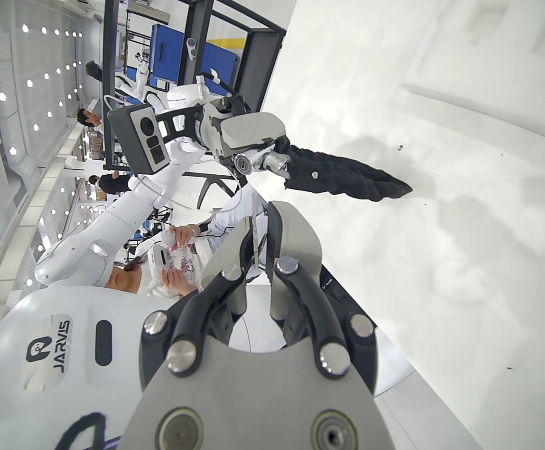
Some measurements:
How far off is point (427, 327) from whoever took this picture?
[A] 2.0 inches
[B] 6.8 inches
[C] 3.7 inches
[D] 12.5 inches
D
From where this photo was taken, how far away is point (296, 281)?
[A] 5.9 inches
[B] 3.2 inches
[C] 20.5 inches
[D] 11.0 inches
B
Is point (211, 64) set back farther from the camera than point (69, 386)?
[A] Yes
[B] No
A
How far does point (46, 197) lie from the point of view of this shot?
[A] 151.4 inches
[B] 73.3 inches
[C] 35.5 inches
A
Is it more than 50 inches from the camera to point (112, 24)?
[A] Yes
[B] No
B
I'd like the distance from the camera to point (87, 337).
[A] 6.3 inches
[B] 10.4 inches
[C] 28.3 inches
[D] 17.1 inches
B
